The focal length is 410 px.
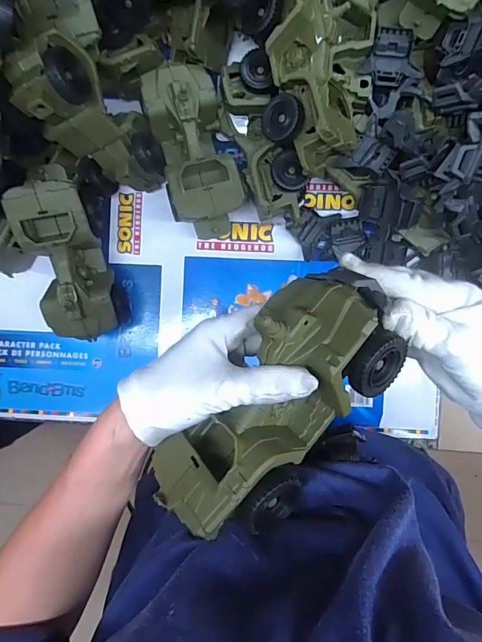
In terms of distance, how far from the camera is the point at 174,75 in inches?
17.44

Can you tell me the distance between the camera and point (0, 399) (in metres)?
0.534

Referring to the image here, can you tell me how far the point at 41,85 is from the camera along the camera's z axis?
1.186ft

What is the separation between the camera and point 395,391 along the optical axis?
0.518m

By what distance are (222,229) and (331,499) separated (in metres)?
0.315

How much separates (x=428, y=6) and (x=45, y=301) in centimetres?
51.2

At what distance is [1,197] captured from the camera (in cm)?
41.6

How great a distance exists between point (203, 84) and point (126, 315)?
11.18 inches

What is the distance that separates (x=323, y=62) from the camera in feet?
1.346

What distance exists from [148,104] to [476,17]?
343 mm

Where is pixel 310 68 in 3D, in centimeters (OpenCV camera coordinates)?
(7.0, -25.8, 42.1)

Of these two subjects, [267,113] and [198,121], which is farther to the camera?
[198,121]

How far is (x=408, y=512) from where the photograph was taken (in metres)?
0.285

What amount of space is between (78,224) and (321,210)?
28.6cm

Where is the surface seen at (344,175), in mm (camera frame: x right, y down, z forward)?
(116, -163, 461)

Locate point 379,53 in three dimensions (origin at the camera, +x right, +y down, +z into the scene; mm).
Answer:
(150, -290, 446)

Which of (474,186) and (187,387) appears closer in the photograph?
(187,387)

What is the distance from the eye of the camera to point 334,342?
0.800ft

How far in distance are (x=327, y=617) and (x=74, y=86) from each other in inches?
16.95

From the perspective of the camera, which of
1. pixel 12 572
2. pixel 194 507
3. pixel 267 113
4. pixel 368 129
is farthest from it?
pixel 368 129

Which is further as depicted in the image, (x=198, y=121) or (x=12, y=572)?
(x=198, y=121)

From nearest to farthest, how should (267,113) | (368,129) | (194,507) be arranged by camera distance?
(194,507), (267,113), (368,129)

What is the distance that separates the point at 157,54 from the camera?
455mm
